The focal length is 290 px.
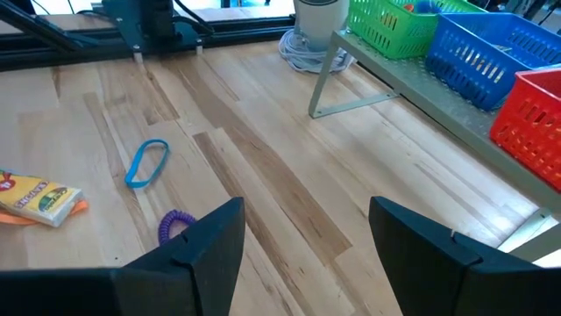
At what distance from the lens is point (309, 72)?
0.56 m

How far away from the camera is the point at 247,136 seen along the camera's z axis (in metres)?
0.40

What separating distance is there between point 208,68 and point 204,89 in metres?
0.07

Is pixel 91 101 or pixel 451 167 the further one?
pixel 451 167

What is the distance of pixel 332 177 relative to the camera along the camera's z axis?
1.230 feet

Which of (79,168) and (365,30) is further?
(365,30)

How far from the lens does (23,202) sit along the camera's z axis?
256 millimetres

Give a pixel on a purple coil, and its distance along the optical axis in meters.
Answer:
(176,223), 0.287 meters

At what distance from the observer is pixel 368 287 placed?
280 mm

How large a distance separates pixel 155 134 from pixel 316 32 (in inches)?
12.84

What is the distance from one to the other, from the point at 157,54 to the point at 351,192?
1.328 ft

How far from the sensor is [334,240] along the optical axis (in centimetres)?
31.0

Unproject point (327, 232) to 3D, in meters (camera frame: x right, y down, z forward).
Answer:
(0.045, 0.083, 0.315)

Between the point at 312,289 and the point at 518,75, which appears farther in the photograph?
the point at 312,289

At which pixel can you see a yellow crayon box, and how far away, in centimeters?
[39, 197], 26.2 centimeters

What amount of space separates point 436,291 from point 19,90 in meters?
0.52

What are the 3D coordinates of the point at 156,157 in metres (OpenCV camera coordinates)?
(-0.158, 0.000, 0.343)

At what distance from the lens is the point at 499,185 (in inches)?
16.87

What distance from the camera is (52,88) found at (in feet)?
1.28
